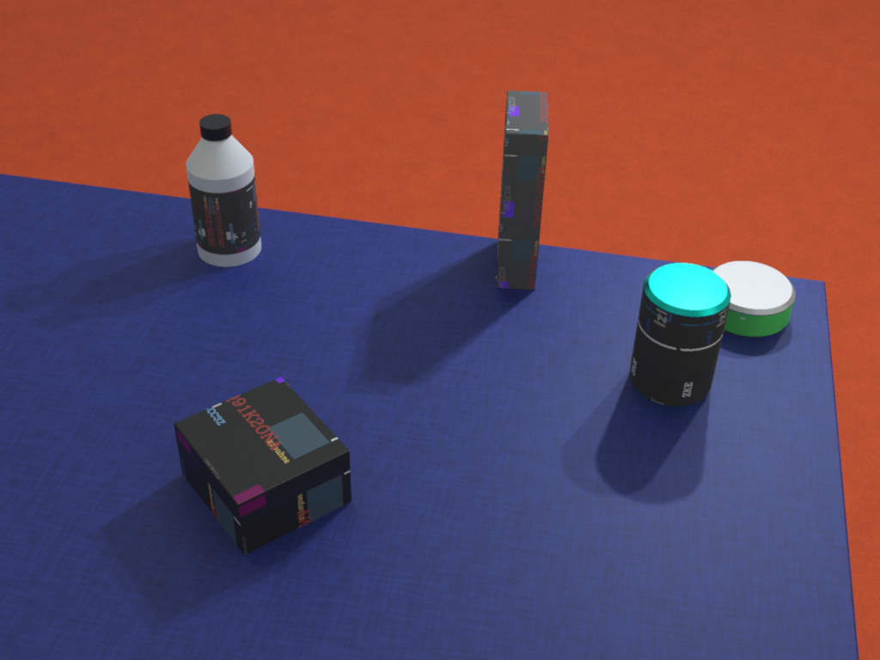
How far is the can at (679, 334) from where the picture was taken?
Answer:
Somewhere near 0.981 m.
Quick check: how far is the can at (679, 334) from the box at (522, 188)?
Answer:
About 0.216 m.
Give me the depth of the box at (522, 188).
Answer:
1.092 m from the camera.
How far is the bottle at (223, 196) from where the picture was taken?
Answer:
I'd estimate 1.134 m.
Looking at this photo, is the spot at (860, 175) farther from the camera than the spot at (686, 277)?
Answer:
Yes
